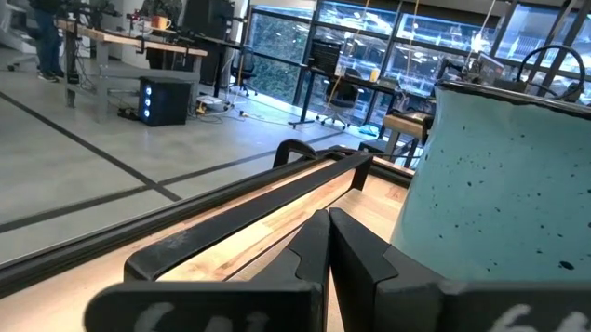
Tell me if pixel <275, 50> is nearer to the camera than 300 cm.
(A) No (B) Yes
A

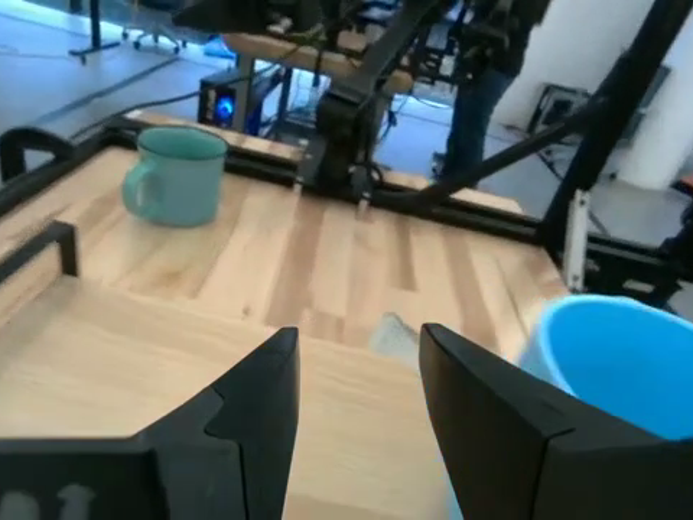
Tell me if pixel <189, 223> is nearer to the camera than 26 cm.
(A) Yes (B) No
B

